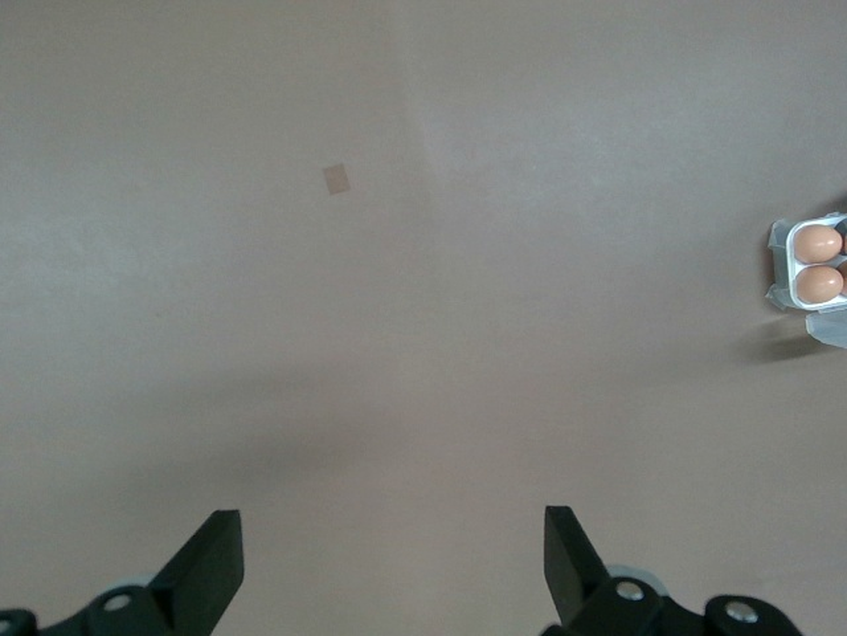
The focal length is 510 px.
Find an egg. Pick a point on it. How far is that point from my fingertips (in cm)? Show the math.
Where the fingertips would meet: pixel (395, 517), depth ≈ 16.4 cm
Egg: pixel (818, 244), depth ≈ 54.0 cm
Ahead = object depth - fingertip depth = 54.0 - 16.4 = 37.6 cm
Right of the fingertips ≈ 42.5 cm
Down from the fingertips ≈ -14.6 cm
Straight-line distance = sqrt(ahead^2 + right^2 + down^2) = sqrt(37.6^2 + 42.5^2 + (-14.6)^2) = 58.6 cm
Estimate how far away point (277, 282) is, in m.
0.57
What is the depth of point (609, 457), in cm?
61.1
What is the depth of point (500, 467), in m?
0.61
